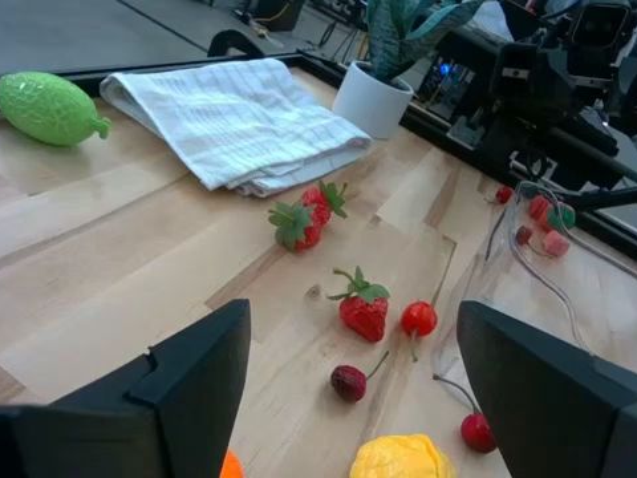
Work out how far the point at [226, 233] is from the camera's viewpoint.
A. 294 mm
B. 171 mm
A

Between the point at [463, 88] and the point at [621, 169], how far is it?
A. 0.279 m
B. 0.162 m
A

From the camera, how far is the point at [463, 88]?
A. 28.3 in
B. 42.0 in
A

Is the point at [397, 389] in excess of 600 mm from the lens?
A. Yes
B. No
B

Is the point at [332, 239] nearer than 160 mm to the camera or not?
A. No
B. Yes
A

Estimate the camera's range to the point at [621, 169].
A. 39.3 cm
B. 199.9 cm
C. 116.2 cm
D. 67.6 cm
D

